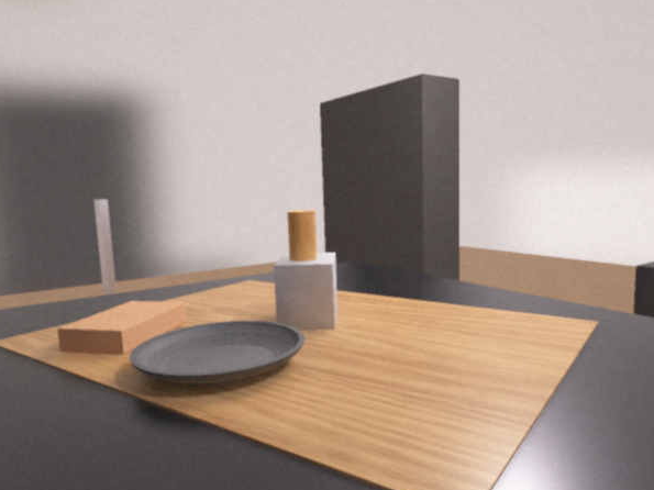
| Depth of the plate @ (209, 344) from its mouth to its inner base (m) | 0.017 |
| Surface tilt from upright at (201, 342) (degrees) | 65 |
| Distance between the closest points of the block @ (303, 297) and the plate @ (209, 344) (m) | 0.030 |
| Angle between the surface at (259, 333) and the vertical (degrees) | 57 |
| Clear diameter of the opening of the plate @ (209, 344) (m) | 0.143 |
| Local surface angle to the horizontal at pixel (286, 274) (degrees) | 90 |
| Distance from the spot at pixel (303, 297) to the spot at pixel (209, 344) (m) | 0.112 |
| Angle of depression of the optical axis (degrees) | 7 |
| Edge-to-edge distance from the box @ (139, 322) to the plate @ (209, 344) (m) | 0.035 |
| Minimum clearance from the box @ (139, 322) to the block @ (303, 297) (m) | 0.118 |
